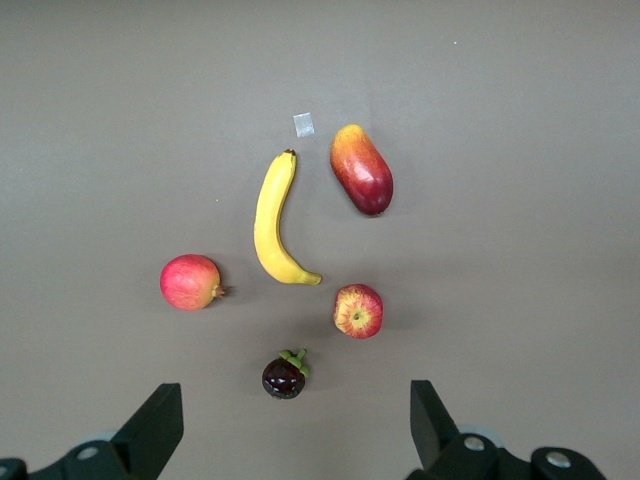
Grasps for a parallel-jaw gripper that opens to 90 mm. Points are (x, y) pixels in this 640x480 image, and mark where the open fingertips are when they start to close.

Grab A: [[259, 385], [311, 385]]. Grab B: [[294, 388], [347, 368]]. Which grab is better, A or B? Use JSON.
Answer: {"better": "A", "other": "finger_hits_object"}

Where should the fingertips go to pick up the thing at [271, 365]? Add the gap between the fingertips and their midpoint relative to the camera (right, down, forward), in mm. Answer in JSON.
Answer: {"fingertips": [[258, 365], [313, 379]], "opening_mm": 84, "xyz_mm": [-55, 187, 566]}

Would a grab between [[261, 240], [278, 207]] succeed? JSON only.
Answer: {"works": false, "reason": "too_narrow"}

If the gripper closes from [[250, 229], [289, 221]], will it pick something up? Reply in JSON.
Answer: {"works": true}

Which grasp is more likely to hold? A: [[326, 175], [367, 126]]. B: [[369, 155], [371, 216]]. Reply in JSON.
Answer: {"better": "A", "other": "finger_hits_object"}

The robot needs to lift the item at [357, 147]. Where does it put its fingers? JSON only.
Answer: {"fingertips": [[334, 188], [388, 154]]}

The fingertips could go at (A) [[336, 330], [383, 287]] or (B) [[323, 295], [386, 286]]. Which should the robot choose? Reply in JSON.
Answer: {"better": "A", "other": "slips"}

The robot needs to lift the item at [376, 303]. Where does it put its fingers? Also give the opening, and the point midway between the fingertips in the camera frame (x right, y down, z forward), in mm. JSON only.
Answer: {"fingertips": [[326, 314], [389, 304]], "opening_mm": 87, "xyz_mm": [48, 89, 532]}

